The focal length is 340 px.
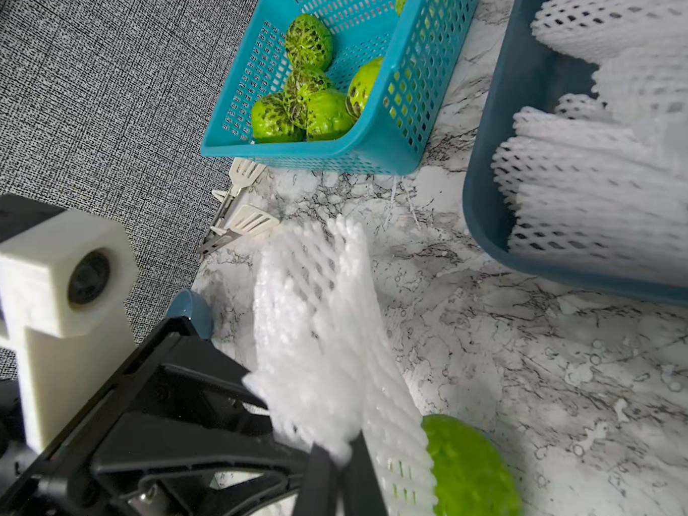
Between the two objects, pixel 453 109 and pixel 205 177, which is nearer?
pixel 453 109

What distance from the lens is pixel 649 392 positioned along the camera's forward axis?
0.585 ft

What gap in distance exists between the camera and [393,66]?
234 millimetres

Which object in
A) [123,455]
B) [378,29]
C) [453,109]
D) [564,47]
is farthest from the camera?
[378,29]

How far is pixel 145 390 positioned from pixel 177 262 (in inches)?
24.09

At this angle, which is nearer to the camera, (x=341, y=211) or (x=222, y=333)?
(x=341, y=211)

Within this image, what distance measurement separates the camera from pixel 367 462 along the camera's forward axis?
0.256 ft

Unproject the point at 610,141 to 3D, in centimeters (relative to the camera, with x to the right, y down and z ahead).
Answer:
(13.0, -5.3, 16.3)

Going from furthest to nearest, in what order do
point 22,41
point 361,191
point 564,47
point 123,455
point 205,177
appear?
point 205,177 → point 22,41 → point 361,191 → point 564,47 → point 123,455

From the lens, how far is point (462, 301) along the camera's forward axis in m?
0.27

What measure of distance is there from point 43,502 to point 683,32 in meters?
0.32

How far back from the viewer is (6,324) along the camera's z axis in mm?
94

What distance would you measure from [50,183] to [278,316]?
2.178ft

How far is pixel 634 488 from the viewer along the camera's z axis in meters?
0.17

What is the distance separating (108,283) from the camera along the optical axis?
0.11m

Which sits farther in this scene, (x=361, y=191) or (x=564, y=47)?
(x=361, y=191)

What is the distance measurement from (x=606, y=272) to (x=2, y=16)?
77.5 centimetres

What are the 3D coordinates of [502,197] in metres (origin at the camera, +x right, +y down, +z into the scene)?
(0.102, -0.037, 0.217)

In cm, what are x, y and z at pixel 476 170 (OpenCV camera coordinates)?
(8.3, -5.1, 21.0)

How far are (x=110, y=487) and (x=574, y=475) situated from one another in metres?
0.23

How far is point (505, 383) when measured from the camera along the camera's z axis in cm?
22.7

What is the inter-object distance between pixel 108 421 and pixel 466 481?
0.17 m

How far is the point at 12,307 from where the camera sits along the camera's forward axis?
3.53 inches
